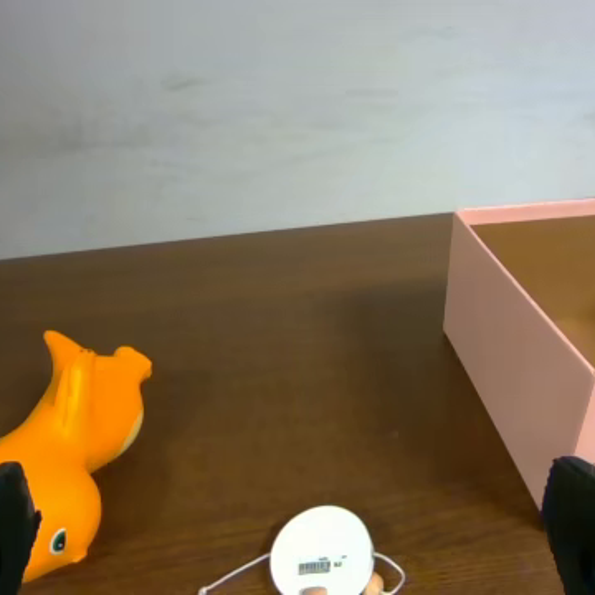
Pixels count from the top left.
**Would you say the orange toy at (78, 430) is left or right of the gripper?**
left

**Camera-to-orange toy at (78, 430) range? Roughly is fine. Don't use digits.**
eleven inches

